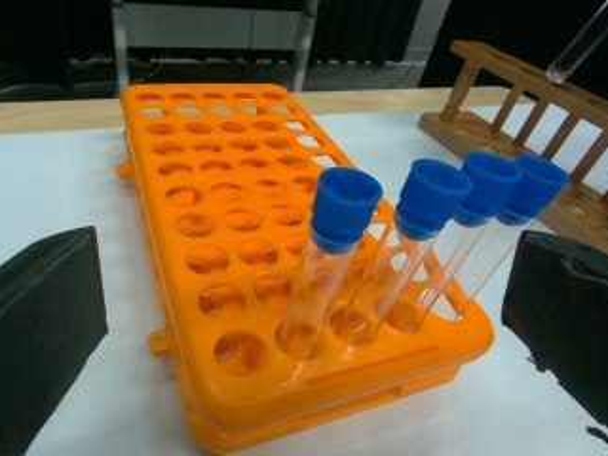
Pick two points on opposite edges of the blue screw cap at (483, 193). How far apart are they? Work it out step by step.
True size: about 2.3 cm
Endpoints: (473, 226), (497, 154)
Size in the image = sqrt((497 - 473)^2 + (226 - 154)^2) = 76 px
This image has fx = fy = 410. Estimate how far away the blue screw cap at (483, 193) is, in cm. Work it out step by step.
Distance = focal length * true size / size in the image = 410 * 2.3 / 76 = 12.4 cm
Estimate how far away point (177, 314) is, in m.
0.151
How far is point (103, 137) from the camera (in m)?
0.323
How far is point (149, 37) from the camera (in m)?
1.551
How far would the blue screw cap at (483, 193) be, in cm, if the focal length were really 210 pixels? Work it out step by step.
Distance = focal length * true size / size in the image = 210 * 2.3 / 76 = 6.4 cm
